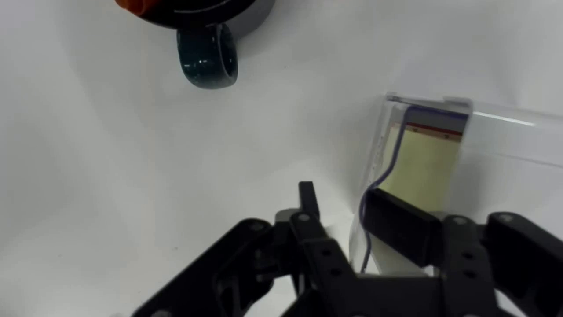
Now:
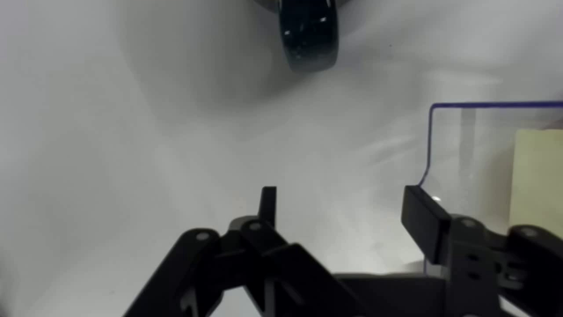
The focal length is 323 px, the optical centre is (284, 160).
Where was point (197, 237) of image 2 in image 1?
on the gripper
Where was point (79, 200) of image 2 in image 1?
[29, 179]
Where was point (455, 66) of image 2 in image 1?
[332, 85]
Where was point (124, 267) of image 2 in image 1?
[70, 235]
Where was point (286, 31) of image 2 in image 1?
[186, 65]
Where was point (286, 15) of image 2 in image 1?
[183, 54]
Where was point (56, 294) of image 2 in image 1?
[9, 258]
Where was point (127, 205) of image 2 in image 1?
[73, 184]
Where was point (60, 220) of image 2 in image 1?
[12, 195]
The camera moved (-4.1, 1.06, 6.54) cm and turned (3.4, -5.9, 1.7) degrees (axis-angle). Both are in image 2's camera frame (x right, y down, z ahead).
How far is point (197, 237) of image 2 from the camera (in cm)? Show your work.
Same point in image 1: it moves with the camera, so can't triangulate
Depth by eye ≈ 11.3 cm
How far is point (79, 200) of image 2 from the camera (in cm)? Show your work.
Same point in image 1: (29, 179)
Lens distortion: small
With the camera's turn undone = (29, 179) rotated by (-3.4, 5.9, -1.7) degrees = (79, 203)
Parallax in y = 203 - 200 = 3 px, too small to triangulate
Depth by eye ≈ 25.1 cm
